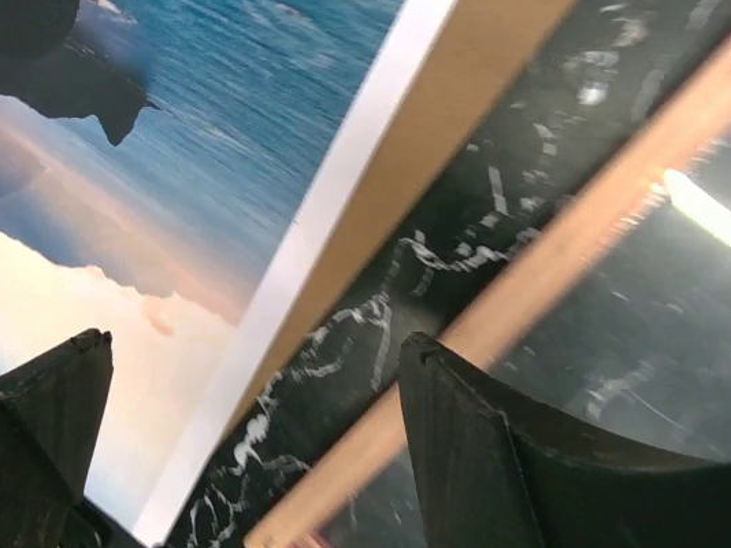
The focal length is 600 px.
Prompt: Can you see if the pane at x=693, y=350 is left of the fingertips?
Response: No

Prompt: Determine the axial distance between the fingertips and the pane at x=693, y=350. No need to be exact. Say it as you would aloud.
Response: Twenty-eight millimetres

